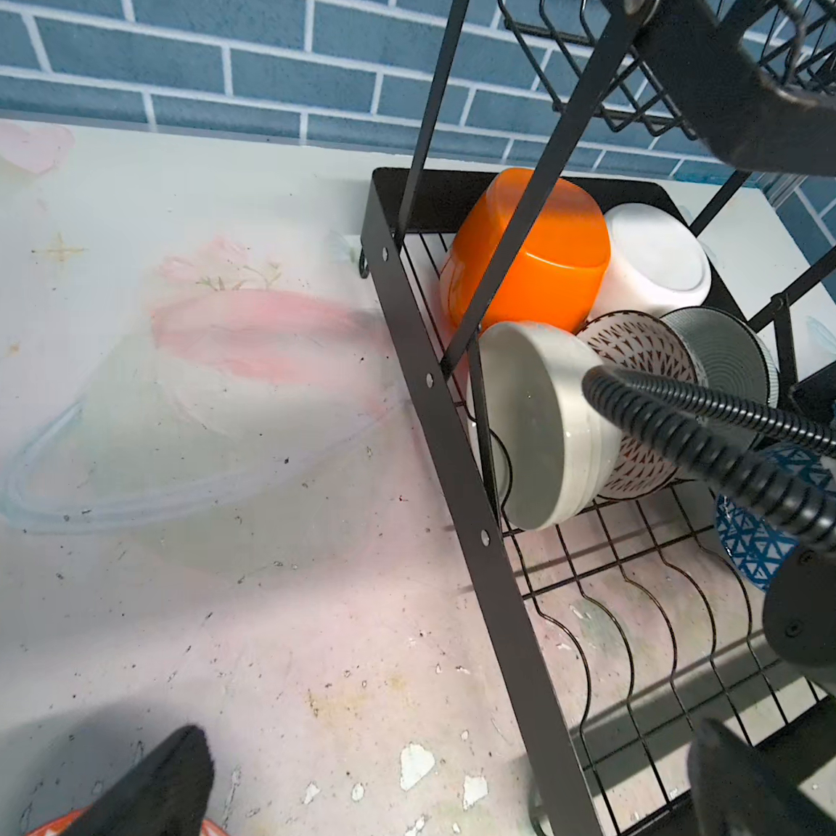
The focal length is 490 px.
in the cam frame, jaws up or down toward the dish rack near (659, 44)
Use a full sentence.

For the jaws to point directly at the dish rack near (659, 44), the camera frame direction is up.

if the hand moves 50 mm straight ahead, does it still fall short of the dish rack near (659, 44)
Reply YES or NO.

YES

How far left/right must the TCP travel to sit in line with the dish rack near (659, 44), in mm? Use a full sentence.

Taken left-right from the claw, the dish rack near (659, 44) is located 57 mm to the right.

